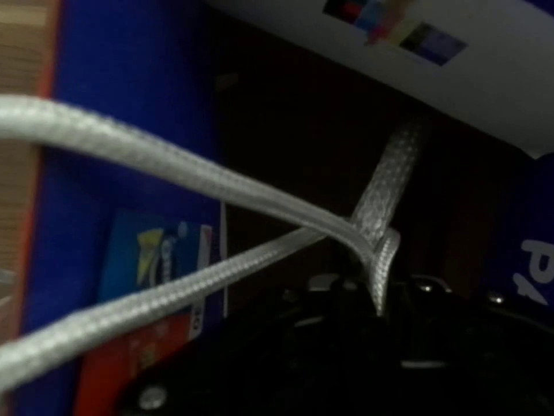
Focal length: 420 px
(1) depth of the surface at <374, 311>
I need it in cm.
Solution: 11.0 cm
(2) How far away does the surface at <44, 30> sit from the point where this was shot? I need it in cm.
Solution: 28.8 cm
(3) What depth does the camera see the surface at <288, 184> at? I need it in cm.
Solution: 30.7 cm
(4) Estimate depth: the surface at <377, 247>. I need it in cm.
Solution: 16.0 cm
